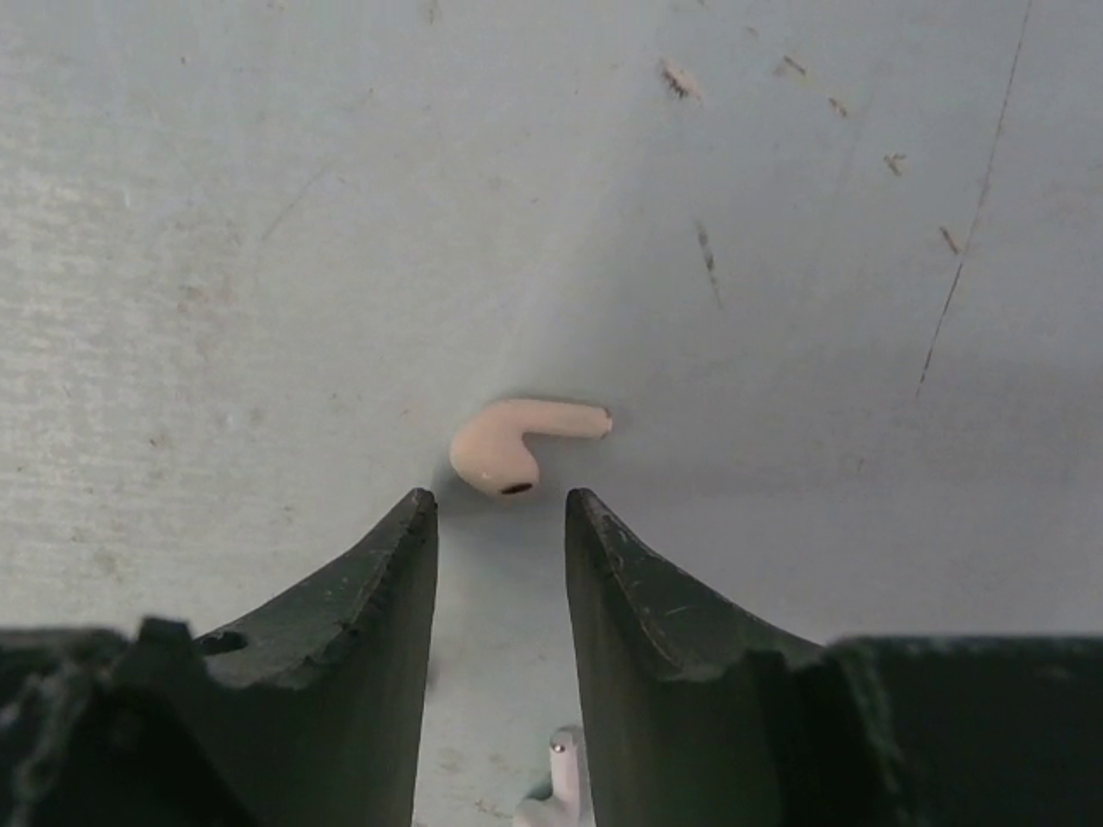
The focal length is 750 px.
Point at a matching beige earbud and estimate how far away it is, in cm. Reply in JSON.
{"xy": [492, 457], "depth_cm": 14.8}
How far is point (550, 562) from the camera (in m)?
0.16
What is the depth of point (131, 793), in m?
0.04
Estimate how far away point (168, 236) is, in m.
0.13
